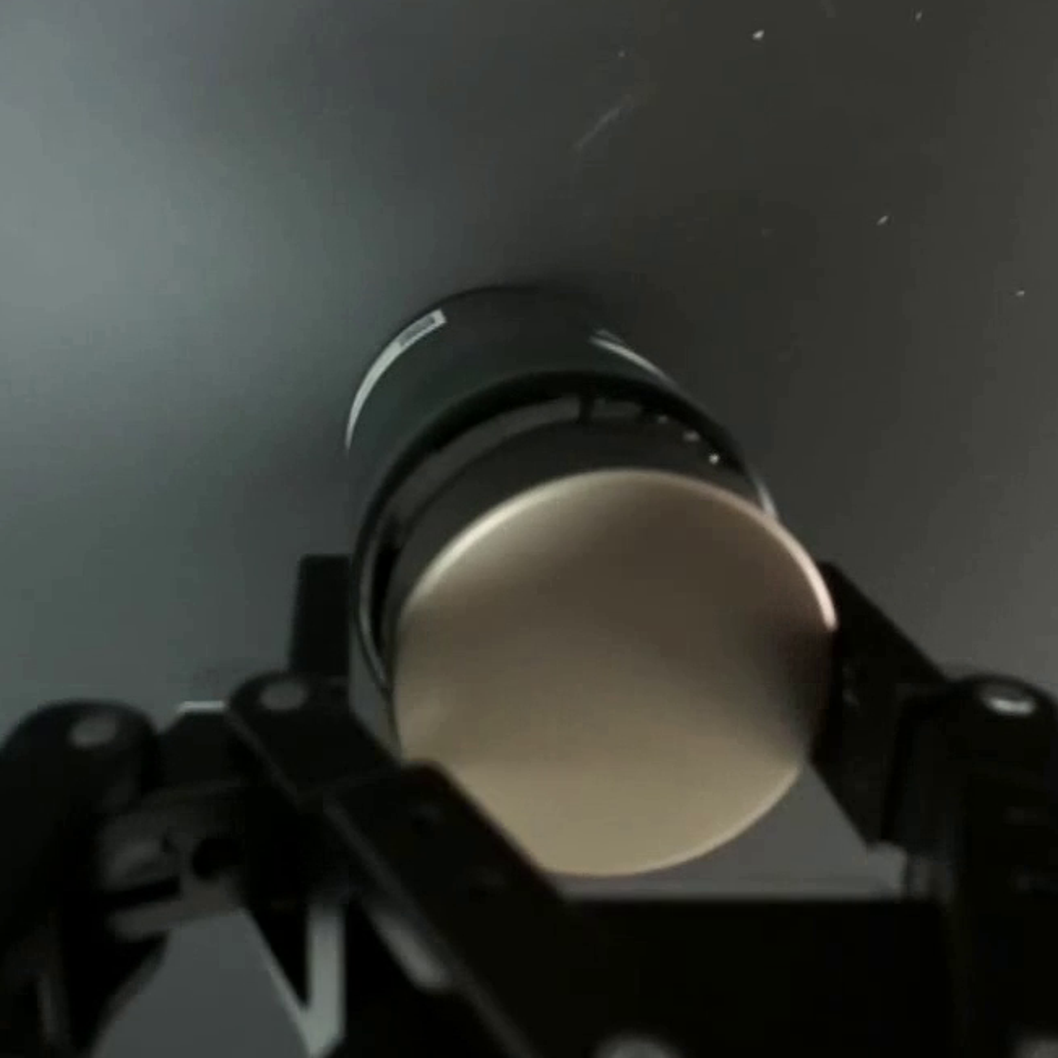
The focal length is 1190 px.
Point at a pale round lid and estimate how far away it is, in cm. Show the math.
Pixel: (612, 653)
Edges: (462, 531), (781, 795)
Size in the image = sqrt((781 - 462)^2 + (795 - 531)^2) = 414 px
True size ≈ 5.3 cm
Depth = focal length * true size / size in the image = 1190 * 5.3 / 414 = 15.2 cm
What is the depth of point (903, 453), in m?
0.258
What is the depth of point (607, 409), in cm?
16.3
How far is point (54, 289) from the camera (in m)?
0.243
